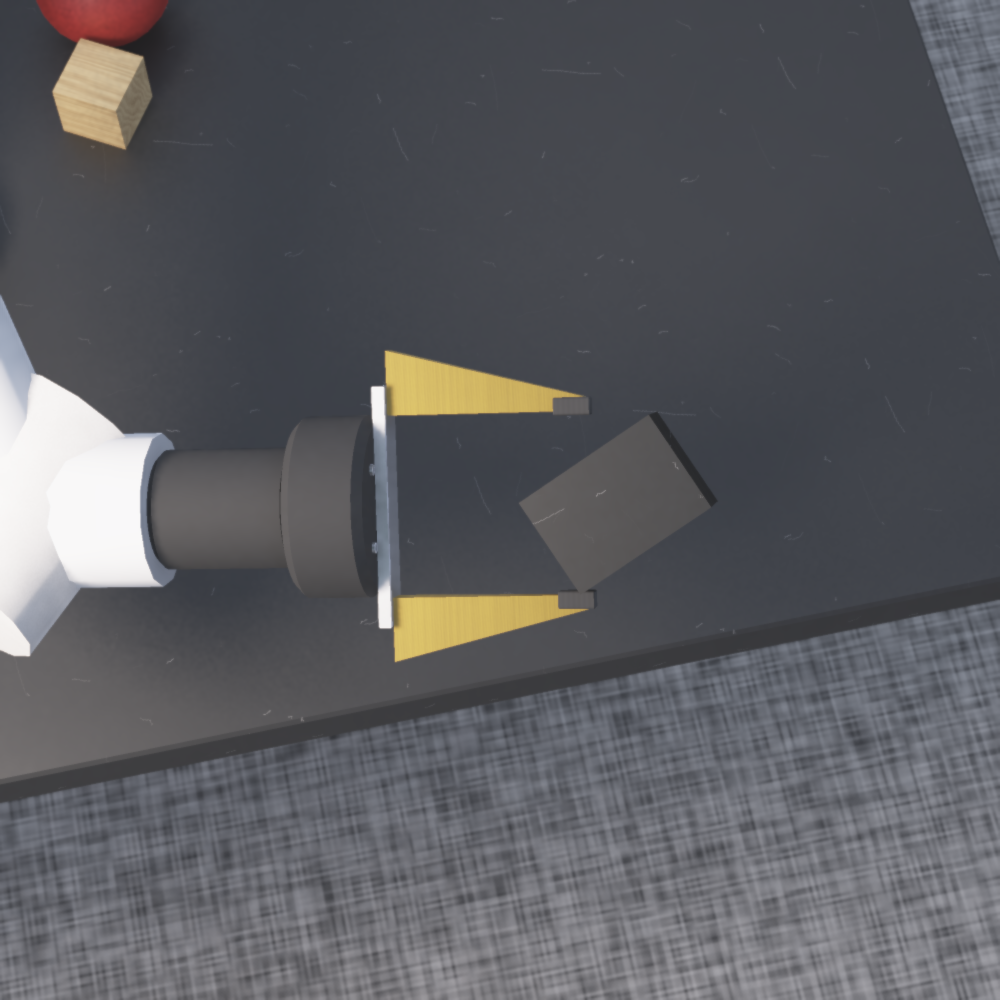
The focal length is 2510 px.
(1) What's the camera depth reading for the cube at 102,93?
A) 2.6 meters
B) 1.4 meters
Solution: B
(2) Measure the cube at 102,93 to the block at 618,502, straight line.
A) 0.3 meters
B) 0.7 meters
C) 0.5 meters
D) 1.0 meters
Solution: C
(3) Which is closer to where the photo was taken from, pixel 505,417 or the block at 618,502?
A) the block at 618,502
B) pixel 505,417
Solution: A
